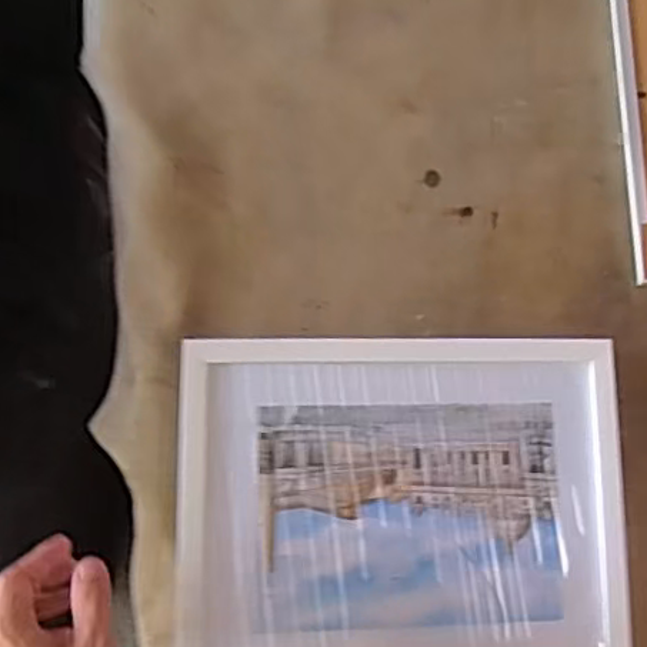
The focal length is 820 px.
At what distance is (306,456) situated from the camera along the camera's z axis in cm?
61.9

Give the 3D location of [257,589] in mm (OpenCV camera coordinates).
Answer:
(-47, 192, 595)

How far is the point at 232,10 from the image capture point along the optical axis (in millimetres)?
747

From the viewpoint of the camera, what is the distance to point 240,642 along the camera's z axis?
0.585 meters

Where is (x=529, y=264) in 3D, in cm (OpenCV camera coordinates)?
(17.3, -5.0, 68.5)

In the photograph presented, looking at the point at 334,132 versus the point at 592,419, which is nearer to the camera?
the point at 592,419

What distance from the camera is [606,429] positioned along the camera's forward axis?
0.604 meters

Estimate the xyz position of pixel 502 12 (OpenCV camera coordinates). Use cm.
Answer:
(15.5, -26.5, 72.5)

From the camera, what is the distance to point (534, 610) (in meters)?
0.589

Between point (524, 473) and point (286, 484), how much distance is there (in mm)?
181

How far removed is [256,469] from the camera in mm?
618

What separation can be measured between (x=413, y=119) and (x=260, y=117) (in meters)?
0.126

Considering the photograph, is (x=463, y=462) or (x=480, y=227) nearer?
(x=463, y=462)

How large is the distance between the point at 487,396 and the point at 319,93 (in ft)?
0.961

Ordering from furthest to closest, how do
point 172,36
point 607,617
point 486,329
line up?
point 172,36 > point 486,329 > point 607,617

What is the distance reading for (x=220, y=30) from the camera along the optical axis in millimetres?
743

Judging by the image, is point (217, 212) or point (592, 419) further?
point (217, 212)

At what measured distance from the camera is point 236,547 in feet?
1.982

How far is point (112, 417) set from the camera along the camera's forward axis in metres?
0.704

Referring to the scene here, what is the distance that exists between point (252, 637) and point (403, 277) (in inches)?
12.12

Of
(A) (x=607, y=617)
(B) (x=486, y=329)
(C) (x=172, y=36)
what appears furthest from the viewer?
(C) (x=172, y=36)

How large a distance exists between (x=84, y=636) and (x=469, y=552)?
0.270 m

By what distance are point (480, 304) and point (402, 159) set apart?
140 mm
